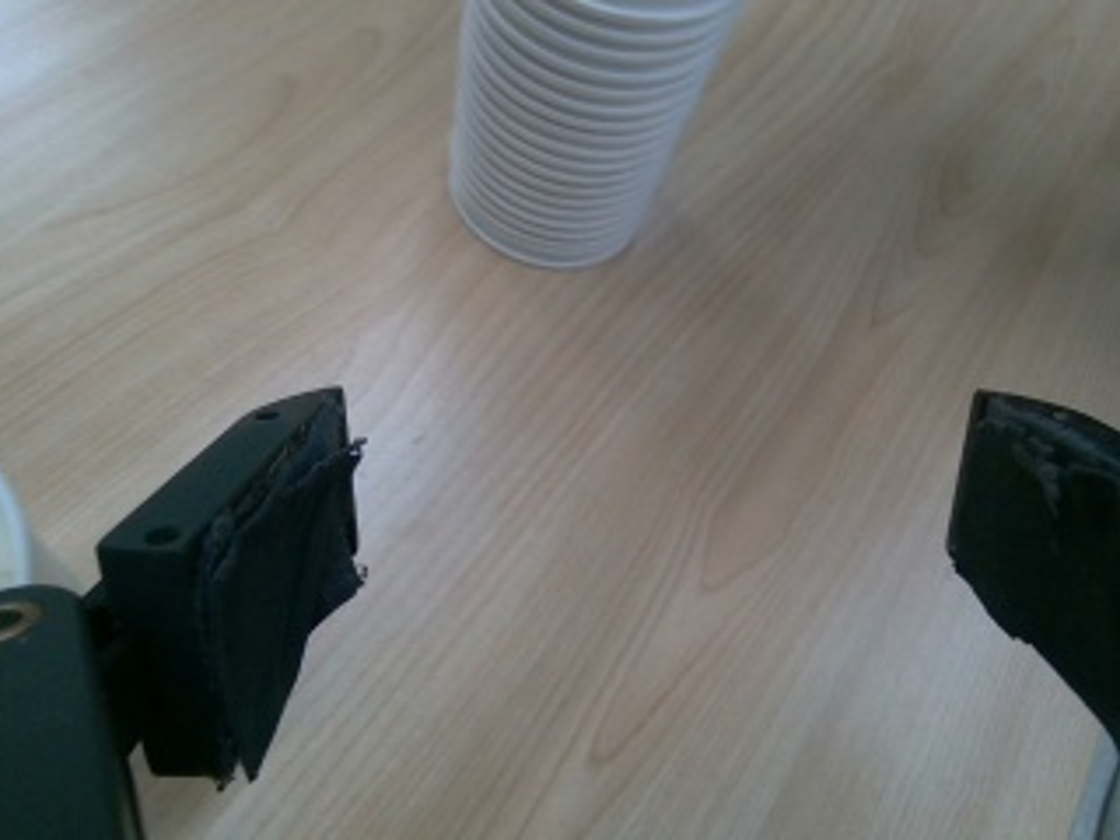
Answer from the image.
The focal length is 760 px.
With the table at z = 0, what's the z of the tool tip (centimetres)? 11.7
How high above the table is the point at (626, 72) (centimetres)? 8.2
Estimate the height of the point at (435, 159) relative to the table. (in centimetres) 0.0
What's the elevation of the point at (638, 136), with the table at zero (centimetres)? 6.1
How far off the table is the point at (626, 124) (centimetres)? 6.5
